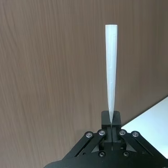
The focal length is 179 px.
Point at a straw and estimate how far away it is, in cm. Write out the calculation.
Position in the image: (111, 76)
Edge pixels: (111, 24), (111, 131)
Size in pixels = 131 − 24 = 107 px
Physical size ≈ 9.3 cm
Distance from the camera = focal length × physical size / size in pixels = 179 × 9.3 / 107 = 15.6 cm
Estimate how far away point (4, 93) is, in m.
0.319
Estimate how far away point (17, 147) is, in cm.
35.5
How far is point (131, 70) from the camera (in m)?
0.573
